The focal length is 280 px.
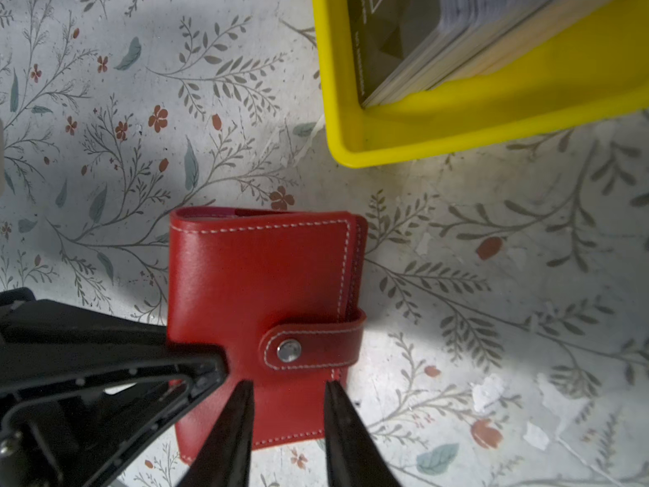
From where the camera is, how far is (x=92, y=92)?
0.616 ft

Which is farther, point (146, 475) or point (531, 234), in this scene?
point (146, 475)

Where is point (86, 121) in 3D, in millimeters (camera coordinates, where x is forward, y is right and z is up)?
(192, -184, 88)

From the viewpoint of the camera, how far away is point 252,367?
11.3cm

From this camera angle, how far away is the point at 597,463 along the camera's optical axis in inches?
5.13

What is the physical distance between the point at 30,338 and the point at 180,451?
0.250 ft

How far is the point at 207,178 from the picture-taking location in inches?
6.60

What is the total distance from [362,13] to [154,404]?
17.8cm

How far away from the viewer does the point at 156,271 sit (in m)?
0.185

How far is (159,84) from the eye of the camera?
0.171 meters

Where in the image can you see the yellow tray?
[510, 123]

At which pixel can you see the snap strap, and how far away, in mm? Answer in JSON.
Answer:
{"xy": [310, 345], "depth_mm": 111}

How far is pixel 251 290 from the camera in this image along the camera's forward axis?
0.333 ft

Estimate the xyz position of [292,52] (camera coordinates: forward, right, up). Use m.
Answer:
(0.147, -0.018, 0.097)

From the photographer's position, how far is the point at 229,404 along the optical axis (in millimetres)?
78

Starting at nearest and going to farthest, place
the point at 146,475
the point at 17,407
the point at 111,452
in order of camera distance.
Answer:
1. the point at 17,407
2. the point at 111,452
3. the point at 146,475

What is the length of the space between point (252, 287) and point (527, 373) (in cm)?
12.3

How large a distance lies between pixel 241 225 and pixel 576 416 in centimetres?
15.4

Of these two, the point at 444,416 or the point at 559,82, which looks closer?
the point at 559,82

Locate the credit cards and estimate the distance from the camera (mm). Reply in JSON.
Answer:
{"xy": [422, 35], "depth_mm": 93}
